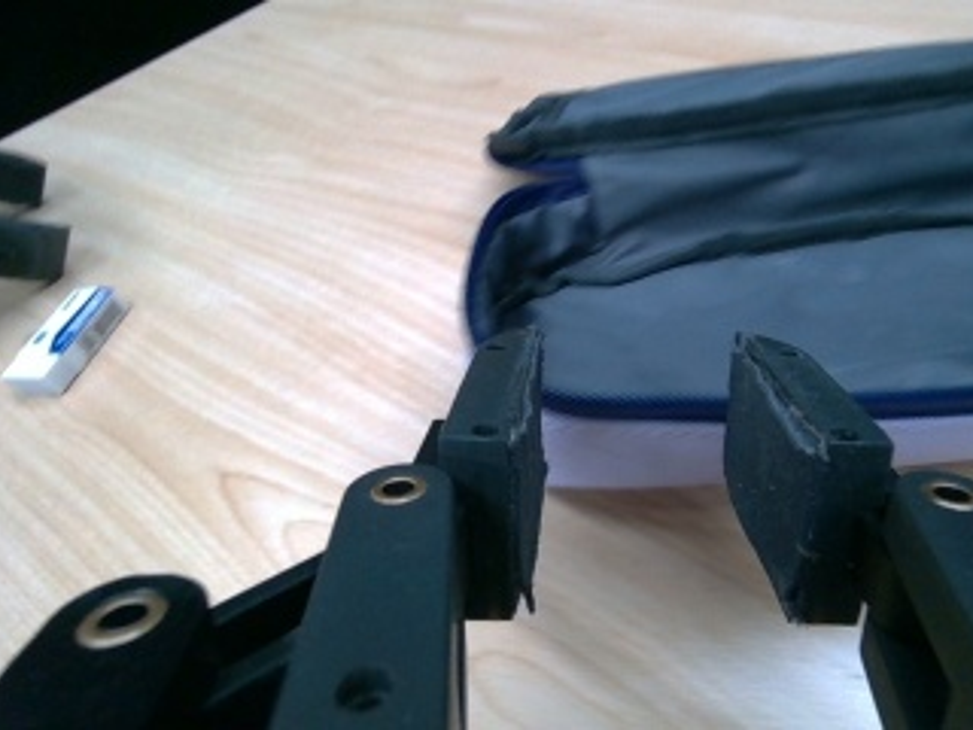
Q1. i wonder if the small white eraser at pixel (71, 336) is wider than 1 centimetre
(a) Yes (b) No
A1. (a) Yes

